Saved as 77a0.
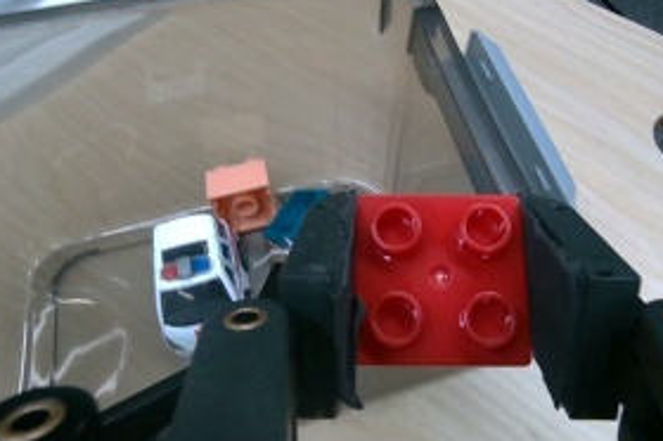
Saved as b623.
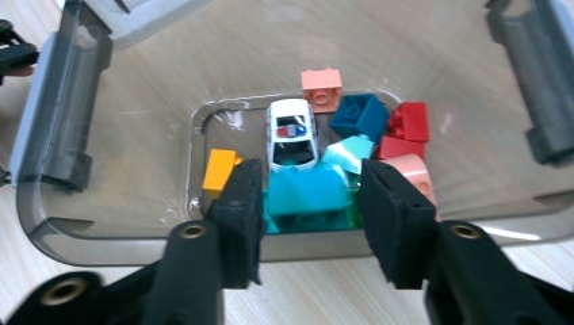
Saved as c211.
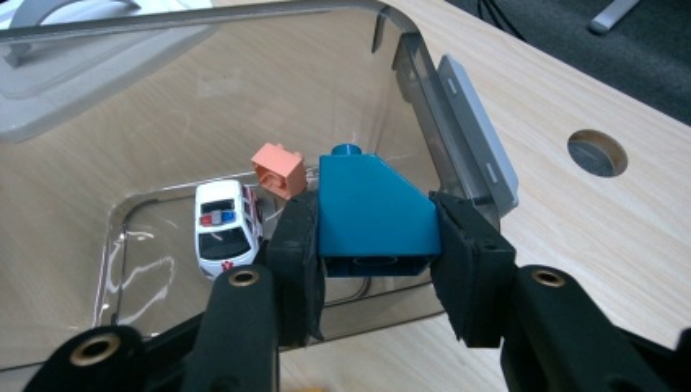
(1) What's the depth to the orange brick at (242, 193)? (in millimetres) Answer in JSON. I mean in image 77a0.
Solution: {"value_mm": 268}
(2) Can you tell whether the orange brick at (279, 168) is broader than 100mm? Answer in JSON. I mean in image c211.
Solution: {"value": false}
